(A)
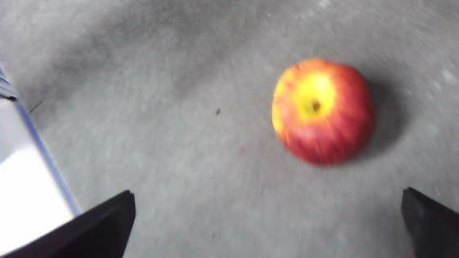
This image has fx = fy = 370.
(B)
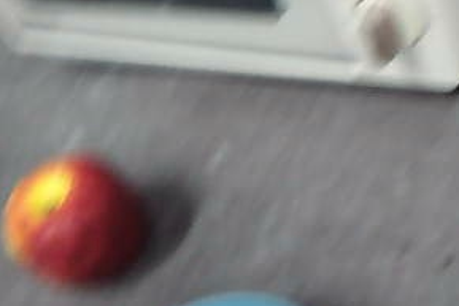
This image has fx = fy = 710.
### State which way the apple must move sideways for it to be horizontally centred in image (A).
left

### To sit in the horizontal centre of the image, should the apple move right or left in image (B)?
right

